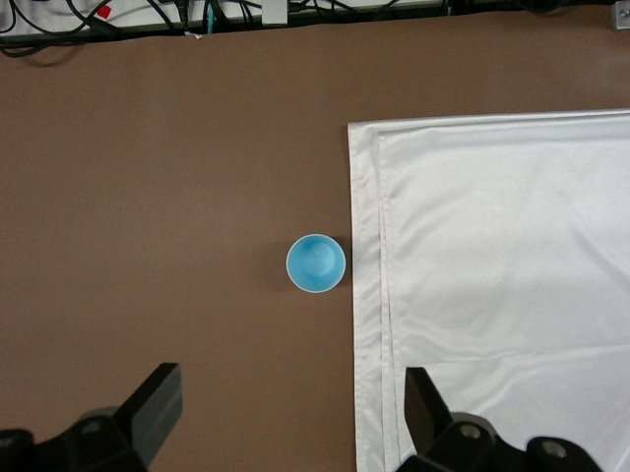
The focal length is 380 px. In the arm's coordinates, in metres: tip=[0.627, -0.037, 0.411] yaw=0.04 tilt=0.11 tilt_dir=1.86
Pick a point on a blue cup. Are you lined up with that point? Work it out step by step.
Blue cup: pixel (316, 258)
Going straight down, the gripper lands at: (317, 291)
Gap right in the image ≈ -0.003 m
Gap up in the image ≈ 0.042 m
Image right, in the arm's axes = (cos(yaw), sin(yaw)) = (cos(0.04), sin(0.04)) = (0.999, 0.040)
Image up, in the arm's axes = (-sin(yaw), cos(yaw)) = (-0.040, 0.999)
Move = gap right · image right + gap up · image up = -0.003 · (0.999, 0.040) + 0.042 · (-0.040, 0.999) = (-0.005, 0.042) m
Target = tip + move = (0.627, -0.037) + (-0.005, 0.042) = (0.622, 0.005) m
Distance to move = √((-0.005)² + 0.042²) = 0.042 m
Lined up (within 0.02 m)? 0.042 ≥ 0.02, so no
